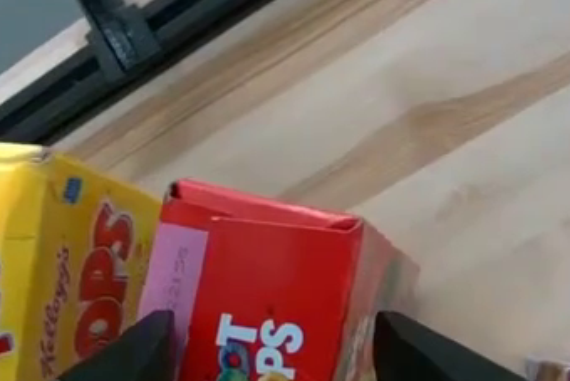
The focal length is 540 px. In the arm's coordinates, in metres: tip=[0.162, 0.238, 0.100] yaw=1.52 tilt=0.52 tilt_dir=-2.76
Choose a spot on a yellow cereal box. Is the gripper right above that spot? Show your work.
Yellow cereal box: at (15, 235)
Where the gripper would land: (283, 337)
Error right in the picture: about -0.056 m
Error up in the picture: about 0.022 m
Picture right, in the arm's axes = (cos(yaw), sin(yaw)) = (cos(1.52), sin(1.52)) = (0.051, 0.999)
Picture up, in the arm's axes = (-sin(yaw), cos(yaw)) = (-0.999, 0.051)
Move = error right * picture right + error up * picture up = -0.056 * (0.051, 0.999) + 0.022 * (-0.999, 0.051) = (-0.025, -0.055) m
New position = tip + move = (0.162, 0.238) + (-0.025, -0.055) = (0.137, 0.183) m
Distance to move = sqrt((-0.025)^2 + (-0.055)^2) = 0.060 m
Lined up (within 0.02 m)? 0.060 >= 0.02, so no
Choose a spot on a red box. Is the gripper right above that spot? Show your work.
Red box: at (275, 274)
Where the gripper would land: (283, 337)
Error right in the picture: about 0.000 m
Error up in the picture: about 0.012 m
Picture right, in the arm's axes = (cos(yaw), sin(yaw)) = (cos(1.52), sin(1.52)) = (0.051, 0.999)
Picture up, in the arm's axes = (-sin(yaw), cos(yaw)) = (-0.999, 0.051)
Move = error right * picture right + error up * picture up = 0.000 * (0.051, 0.999) + 0.012 * (-0.999, 0.051) = (-0.012, 0.001) m
New position = tip + move = (0.162, 0.238) + (-0.012, 0.001) = (0.150, 0.239) m
Distance to move = sqrt((-0.012)^2 + 0.001^2) = 0.012 m
Lined up (within 0.02 m)? 0.012 < 0.02, so yes
